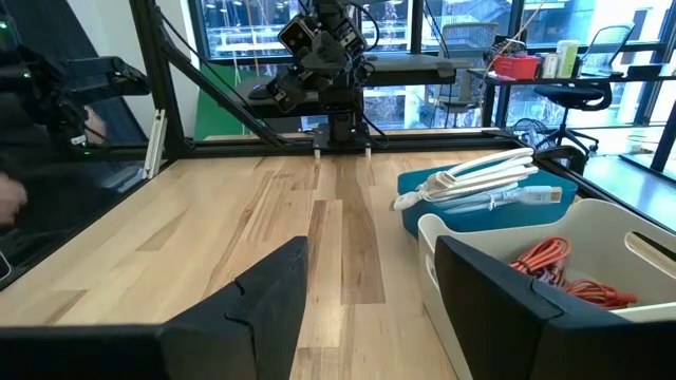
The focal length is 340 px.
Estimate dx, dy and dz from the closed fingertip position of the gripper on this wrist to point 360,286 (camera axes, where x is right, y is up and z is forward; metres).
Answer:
(0.005, -0.079, 0.239)

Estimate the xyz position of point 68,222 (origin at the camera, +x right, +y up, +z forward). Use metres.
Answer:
(-0.410, -0.047, 0.502)

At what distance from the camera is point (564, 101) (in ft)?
9.133

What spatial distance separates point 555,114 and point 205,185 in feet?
11.586

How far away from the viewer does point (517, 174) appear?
34.5cm

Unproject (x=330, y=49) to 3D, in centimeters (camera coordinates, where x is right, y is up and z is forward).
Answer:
(-2.3, 21.7, 52.3)

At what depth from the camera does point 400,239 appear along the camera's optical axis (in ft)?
1.395

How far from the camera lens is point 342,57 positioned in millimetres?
528

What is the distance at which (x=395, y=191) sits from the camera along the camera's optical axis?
0.553m

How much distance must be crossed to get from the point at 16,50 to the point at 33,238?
44.4 cm

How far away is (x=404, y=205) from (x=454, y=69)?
0.790m

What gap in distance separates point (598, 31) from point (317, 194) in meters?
3.539

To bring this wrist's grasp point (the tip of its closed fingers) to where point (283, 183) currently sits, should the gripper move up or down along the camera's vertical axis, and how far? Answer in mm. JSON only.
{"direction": "up", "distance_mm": 32}

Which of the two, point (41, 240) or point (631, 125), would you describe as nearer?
point (41, 240)

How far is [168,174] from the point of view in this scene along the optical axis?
0.654m

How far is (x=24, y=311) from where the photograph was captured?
1.074 ft

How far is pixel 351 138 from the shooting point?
726 mm

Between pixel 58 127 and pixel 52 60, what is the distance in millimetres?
130

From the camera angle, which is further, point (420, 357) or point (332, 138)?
point (332, 138)

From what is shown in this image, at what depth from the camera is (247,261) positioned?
1.291 ft

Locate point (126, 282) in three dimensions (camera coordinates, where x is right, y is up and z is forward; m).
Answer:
(-0.235, -0.098, 0.364)

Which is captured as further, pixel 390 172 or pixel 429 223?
pixel 390 172

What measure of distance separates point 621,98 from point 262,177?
4.089 m

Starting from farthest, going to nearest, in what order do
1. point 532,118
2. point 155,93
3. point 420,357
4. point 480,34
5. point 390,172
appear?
point 532,118 → point 480,34 → point 155,93 → point 390,172 → point 420,357

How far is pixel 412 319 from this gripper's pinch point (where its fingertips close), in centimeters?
22.5

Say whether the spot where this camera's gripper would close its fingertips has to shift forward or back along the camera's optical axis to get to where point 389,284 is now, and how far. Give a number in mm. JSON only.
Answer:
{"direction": "forward", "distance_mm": 241}

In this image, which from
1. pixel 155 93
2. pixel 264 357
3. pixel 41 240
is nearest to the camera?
pixel 264 357
